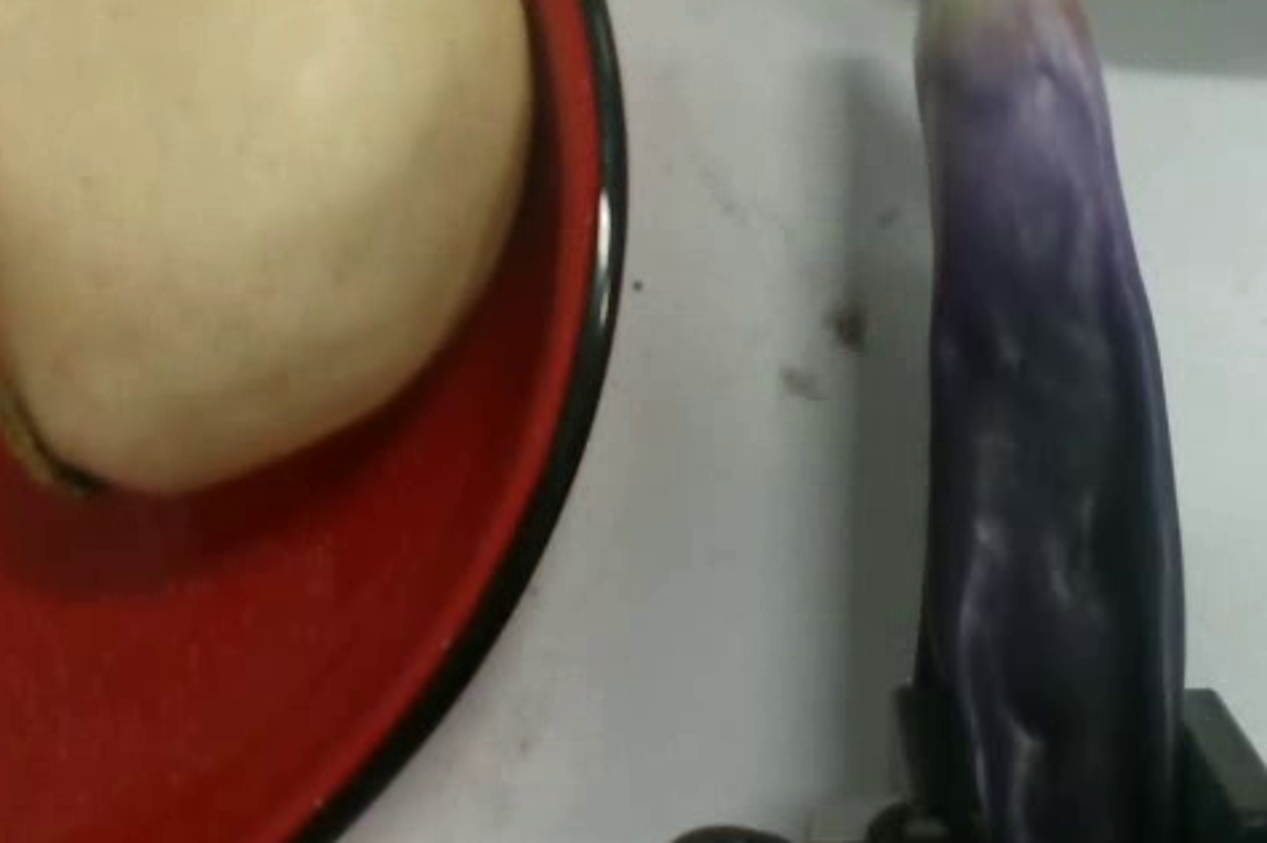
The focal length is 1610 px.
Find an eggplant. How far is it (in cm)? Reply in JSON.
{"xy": [1052, 644], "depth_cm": 17.1}
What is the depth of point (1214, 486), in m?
0.242
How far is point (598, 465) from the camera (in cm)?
24.7
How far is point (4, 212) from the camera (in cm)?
19.2
